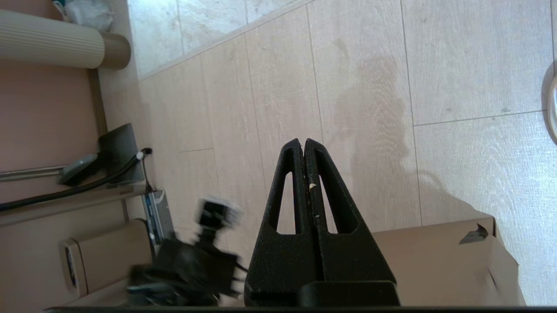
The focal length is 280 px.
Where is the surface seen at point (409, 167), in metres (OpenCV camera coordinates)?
(0.263, 0.020, 0.565)

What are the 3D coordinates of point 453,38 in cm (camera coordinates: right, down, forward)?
(31.4, -21.6, 50.2)

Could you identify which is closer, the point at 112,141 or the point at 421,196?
the point at 421,196

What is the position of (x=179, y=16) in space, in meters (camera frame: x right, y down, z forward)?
(-0.347, -0.487, 0.962)

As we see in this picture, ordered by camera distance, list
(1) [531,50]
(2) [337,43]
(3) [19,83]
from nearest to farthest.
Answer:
1. (1) [531,50]
2. (2) [337,43]
3. (3) [19,83]

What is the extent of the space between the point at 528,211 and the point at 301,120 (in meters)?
0.471

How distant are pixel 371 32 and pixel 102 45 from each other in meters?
1.112

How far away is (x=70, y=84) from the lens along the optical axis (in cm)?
132.7

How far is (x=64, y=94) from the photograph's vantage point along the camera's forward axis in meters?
1.306

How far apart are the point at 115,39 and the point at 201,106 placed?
1.984 feet

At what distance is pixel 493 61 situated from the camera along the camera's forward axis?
1.546ft

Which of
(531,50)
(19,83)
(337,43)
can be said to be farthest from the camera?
(19,83)

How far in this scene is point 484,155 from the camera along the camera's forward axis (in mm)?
490

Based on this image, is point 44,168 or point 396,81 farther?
point 44,168

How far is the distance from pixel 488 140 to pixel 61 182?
1540mm

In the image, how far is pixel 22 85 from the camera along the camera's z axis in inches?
47.23

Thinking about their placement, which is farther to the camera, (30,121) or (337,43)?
(30,121)

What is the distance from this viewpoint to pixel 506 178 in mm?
472

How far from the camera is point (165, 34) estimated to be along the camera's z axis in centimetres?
101.5

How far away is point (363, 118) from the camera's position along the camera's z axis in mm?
613

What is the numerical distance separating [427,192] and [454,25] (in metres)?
0.310

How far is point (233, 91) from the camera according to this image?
834 mm

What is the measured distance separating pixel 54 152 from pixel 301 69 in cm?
122.0
